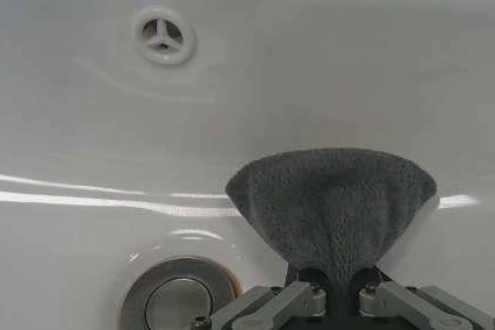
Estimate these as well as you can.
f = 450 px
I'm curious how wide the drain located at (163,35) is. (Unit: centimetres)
The drain located at (163,35): about 2.8 cm.
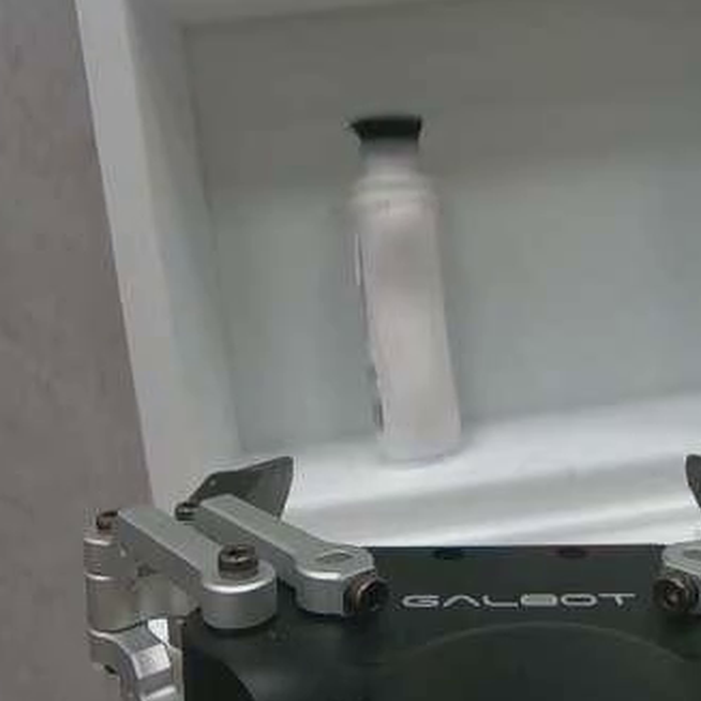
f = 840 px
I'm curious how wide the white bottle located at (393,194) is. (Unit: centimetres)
The white bottle located at (393,194): about 3.4 cm.
